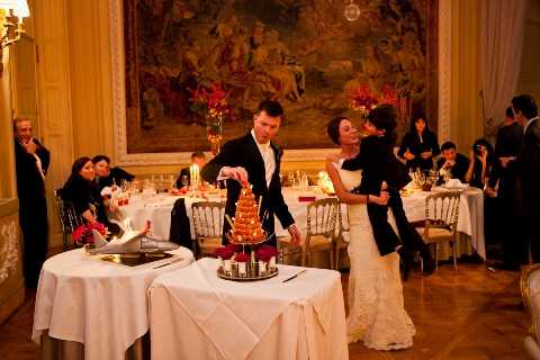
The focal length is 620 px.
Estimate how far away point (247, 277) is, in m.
3.04
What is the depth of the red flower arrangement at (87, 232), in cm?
376.8
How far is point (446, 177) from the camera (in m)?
7.73
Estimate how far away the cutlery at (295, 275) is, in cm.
308.6
